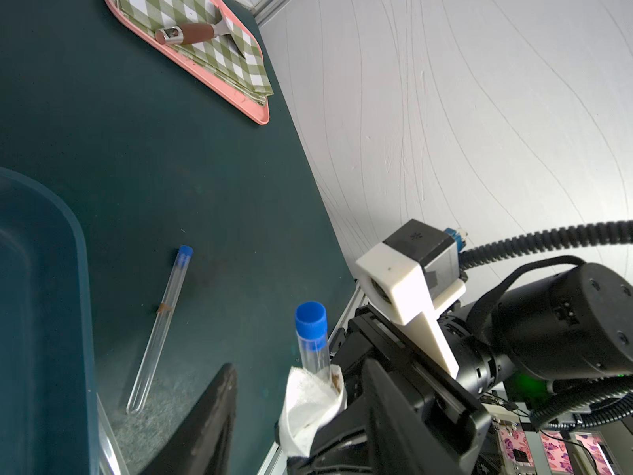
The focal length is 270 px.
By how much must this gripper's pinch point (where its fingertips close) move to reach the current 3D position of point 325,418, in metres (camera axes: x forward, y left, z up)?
(0.055, -0.010, -0.046)

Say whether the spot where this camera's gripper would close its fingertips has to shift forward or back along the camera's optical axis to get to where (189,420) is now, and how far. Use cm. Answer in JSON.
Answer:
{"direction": "back", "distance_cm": 2.9}

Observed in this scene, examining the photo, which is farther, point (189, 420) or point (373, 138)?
point (373, 138)

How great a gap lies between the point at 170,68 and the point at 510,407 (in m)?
0.520

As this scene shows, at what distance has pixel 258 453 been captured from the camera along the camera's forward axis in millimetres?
336

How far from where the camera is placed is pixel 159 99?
1.100 ft

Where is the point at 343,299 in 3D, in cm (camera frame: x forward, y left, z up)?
(65.6, -6.4, -13.9)

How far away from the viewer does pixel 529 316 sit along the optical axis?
182 mm

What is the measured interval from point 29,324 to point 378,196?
641 millimetres

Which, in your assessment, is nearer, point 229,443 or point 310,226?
point 229,443

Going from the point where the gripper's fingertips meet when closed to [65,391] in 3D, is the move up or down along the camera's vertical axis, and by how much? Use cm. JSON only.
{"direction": "down", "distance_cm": 4.8}

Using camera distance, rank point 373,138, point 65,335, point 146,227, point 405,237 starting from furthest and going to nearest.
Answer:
point 373,138, point 146,227, point 65,335, point 405,237

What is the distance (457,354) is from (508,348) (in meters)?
0.038

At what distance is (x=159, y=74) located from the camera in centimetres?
34.3

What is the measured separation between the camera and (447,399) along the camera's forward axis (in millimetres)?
155

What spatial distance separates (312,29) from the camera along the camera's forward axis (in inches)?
24.95

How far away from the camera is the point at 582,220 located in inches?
21.94

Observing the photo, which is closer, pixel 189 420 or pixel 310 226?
pixel 189 420

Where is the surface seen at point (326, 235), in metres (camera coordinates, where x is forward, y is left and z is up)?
(0.665, -0.023, 0.006)

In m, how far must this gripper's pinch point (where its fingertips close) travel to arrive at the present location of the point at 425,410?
0.101

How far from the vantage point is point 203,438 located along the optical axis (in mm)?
63

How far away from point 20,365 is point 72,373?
51 mm

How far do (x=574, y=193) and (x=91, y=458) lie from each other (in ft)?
2.538

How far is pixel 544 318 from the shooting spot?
6.91 inches

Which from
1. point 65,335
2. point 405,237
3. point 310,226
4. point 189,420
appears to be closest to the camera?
point 189,420

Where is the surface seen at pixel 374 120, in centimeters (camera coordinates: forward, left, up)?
(63.9, -13.7, 26.4)

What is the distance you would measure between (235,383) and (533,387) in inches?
8.41
